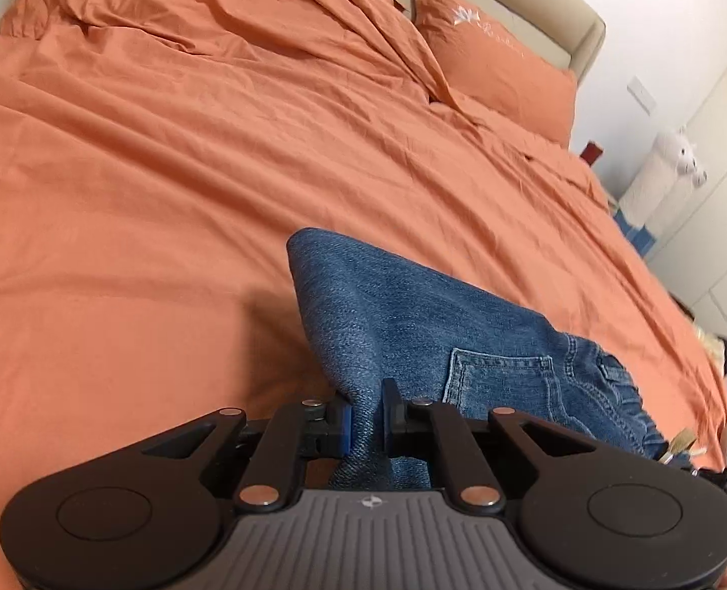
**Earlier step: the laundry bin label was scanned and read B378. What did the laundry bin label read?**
The laundry bin label read B378.

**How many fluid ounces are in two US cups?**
There are 16 US fluid ounces in two US cups.

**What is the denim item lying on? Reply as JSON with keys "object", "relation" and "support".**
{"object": "denim item", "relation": "on", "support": "orange bedding"}

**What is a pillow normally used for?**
It is used to support the head while resting or sleeping.

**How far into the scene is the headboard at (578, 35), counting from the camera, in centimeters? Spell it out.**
one hundred five centimetres

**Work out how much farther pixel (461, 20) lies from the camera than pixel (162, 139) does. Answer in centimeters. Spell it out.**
fifty-four centimetres

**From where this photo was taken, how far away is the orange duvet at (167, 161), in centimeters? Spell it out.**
twenty-eight centimetres

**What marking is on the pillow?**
A small white flower-like design

